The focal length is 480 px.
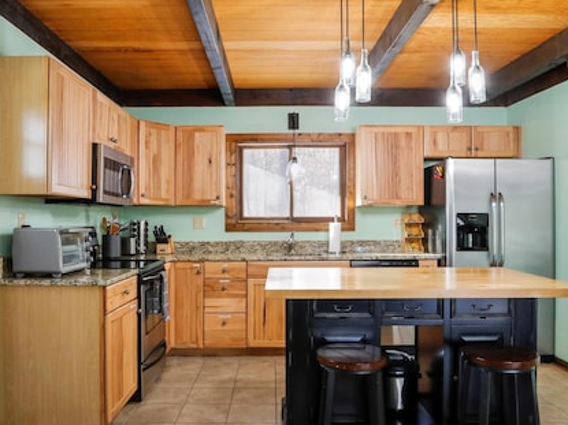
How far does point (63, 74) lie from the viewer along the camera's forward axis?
2.84 meters

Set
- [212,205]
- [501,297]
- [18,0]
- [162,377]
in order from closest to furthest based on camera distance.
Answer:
[501,297]
[18,0]
[162,377]
[212,205]

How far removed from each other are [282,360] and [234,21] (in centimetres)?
277

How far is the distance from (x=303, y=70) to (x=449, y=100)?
1.96 meters

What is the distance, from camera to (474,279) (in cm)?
256

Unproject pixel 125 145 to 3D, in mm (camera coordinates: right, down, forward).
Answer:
(-1317, -552, 3980)

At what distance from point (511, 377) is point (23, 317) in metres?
2.60

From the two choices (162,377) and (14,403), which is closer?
(14,403)

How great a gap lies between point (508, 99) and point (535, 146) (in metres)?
0.64

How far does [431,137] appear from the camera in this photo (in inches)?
185

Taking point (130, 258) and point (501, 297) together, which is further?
point (130, 258)

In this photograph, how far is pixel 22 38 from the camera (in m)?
2.96

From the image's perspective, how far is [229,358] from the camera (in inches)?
167

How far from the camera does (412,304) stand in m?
2.49

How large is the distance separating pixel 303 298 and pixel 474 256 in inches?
98.0

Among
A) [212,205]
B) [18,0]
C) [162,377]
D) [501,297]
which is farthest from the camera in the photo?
[212,205]

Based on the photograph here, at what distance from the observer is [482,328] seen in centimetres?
252

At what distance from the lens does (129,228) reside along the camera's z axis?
4.73 meters

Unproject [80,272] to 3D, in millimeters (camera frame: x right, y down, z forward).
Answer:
(-1253, 371, 2914)

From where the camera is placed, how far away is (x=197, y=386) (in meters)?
3.53

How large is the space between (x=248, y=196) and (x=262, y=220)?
11.5 inches

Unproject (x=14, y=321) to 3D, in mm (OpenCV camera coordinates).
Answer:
(-1477, 600, 2579)

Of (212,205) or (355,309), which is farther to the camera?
(212,205)
